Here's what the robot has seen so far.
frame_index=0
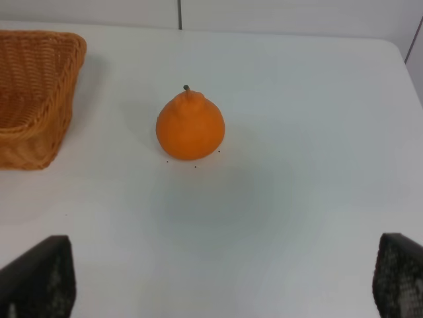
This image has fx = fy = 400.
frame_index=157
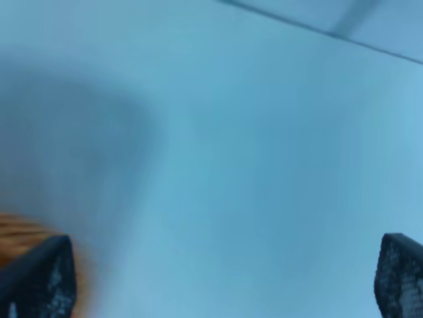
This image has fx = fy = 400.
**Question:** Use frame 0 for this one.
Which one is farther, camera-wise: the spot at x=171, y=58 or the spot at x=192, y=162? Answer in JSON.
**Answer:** {"answer": "spot at x=171, y=58"}

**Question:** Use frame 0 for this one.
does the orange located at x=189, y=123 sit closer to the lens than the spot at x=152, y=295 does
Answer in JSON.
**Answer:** {"answer": false}

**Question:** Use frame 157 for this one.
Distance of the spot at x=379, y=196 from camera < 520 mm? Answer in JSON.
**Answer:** {"answer": true}

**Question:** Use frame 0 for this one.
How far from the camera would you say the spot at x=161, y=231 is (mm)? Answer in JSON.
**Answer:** {"answer_mm": 434}

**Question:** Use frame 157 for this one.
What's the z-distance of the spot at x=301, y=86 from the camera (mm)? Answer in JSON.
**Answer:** {"answer_mm": 310}

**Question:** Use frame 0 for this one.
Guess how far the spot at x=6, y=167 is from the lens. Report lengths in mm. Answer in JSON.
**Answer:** {"answer_mm": 477}

